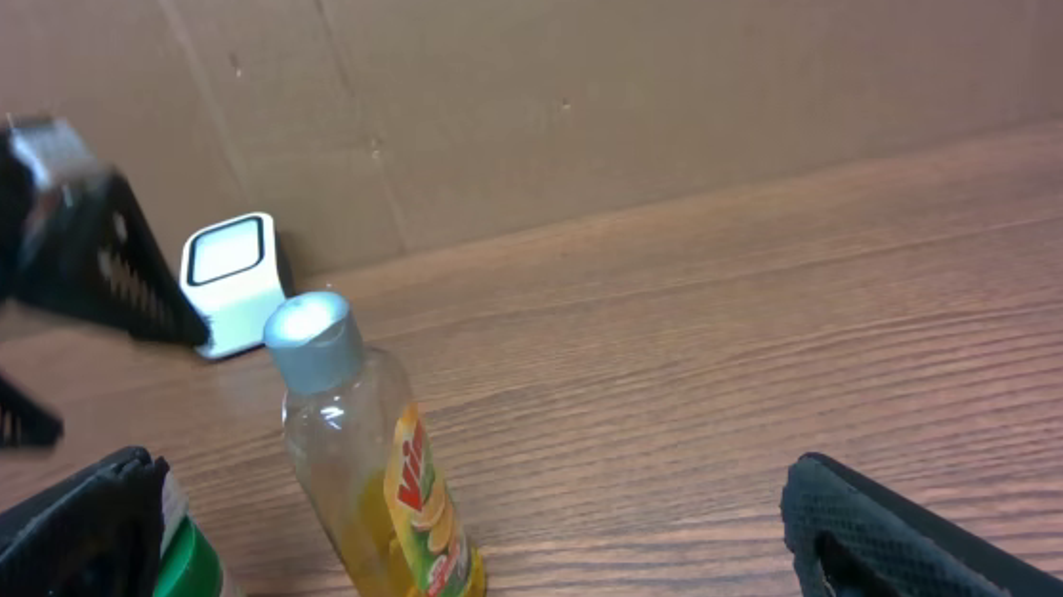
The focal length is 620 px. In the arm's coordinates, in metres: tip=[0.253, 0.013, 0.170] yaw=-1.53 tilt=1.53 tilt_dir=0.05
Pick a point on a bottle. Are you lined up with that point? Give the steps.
Bottle: at (369, 475)
Going straight down, the gripper lands: below the image
Gap right in the image ≈ -0.066 m
Gap up in the image ≈ 0.093 m
Image right, in the arm's axes = (cos(yaw), sin(yaw)) = (cos(-1.53), sin(-1.53)) = (0.041, -0.999)
Image up, in the arm's axes = (-sin(yaw), cos(yaw)) = (0.999, 0.041)
Move = gap right · image right + gap up · image up = -0.066 · (0.041, -0.999) + 0.093 · (0.999, 0.041) = (0.090, 0.070) m
New position = tip + move = (0.253, 0.013) + (0.090, 0.070) = (0.343, 0.083) m
Distance to move = √(0.090² + 0.070²) = 0.114 m
Lined up (within 0.02 m)? 0.114 ≥ 0.02, so no
